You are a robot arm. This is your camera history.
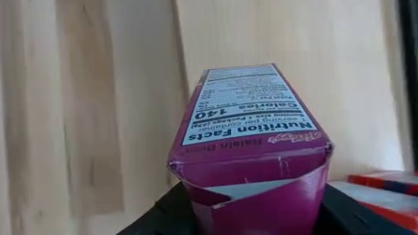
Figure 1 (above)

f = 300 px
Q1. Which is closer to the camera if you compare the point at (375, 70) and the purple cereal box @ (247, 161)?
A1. The point at (375, 70) and the purple cereal box @ (247, 161) differ in depth, and the closer of them is the purple cereal box @ (247, 161).

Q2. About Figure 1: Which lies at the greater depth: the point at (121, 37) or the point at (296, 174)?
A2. Of the point at (121, 37) and the point at (296, 174), the more remote from the camera is the point at (121, 37).

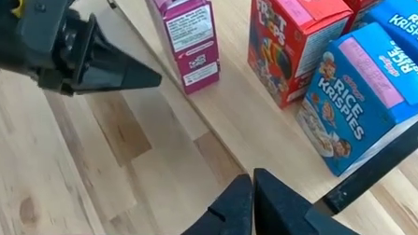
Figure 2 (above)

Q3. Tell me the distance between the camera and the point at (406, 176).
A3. The camera sees the point at (406, 176) at a depth of 32.4 cm.

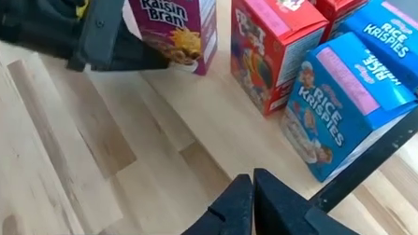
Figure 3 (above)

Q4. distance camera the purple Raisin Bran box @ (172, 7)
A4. The photo places the purple Raisin Bran box @ (172, 7) at a depth of 27.2 cm.

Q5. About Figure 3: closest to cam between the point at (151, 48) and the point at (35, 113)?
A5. Between the point at (151, 48) and the point at (35, 113), the one that comes first in depth is the point at (151, 48).

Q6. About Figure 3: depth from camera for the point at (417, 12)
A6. In camera coordinates, the point at (417, 12) has a depth of 157.3 cm.

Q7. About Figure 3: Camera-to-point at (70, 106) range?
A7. The camera sees the point at (70, 106) at a depth of 40.2 cm.

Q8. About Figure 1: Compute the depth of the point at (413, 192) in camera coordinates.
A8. In camera coordinates, the point at (413, 192) has a depth of 19.5 cm.

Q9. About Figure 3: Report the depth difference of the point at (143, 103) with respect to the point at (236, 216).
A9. The distance from the camera to the point at (143, 103) exceeds that to the point at (236, 216) by 33.0 cm.

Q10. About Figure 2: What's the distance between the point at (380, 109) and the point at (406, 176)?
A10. The direct distance between the point at (380, 109) and the point at (406, 176) works out to 19.2 cm.

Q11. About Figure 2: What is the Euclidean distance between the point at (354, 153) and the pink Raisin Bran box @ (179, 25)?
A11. Taking depth into account, the point at (354, 153) and the pink Raisin Bran box @ (179, 25) are 17.1 cm apart.

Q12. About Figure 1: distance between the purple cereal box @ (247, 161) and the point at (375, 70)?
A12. The direct distance between the purple cereal box @ (247, 161) and the point at (375, 70) works out to 27.5 cm.

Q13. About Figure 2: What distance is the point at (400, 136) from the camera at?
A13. From where the picture was taken, the point at (400, 136) is about 14.8 cm away.

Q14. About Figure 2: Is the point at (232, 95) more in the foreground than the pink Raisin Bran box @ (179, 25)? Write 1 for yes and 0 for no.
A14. 0

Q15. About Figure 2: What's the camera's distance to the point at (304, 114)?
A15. The distance between the lens and the point at (304, 114) is 28.9 cm.

